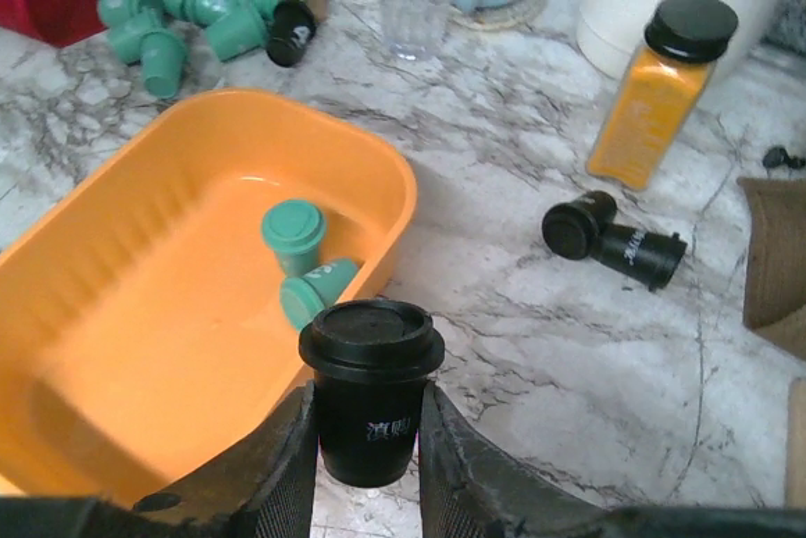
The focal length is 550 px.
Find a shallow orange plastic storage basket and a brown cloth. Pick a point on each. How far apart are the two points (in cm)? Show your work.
Shallow orange plastic storage basket: at (121, 346), depth ~ 31.3 cm
Brown cloth: at (783, 264), depth ~ 32.6 cm
Difference across the image ~ 39.6 cm
Depth difference = 32.6 - 31.3 = 1.3 cm
Distance = sqrt(difference across the image**2 + depth difference**2) = sqrt(39.6**2 + 1.3**2) = 39.6 cm
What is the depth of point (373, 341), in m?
0.125
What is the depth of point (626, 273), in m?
0.323
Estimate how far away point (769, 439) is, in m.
0.285
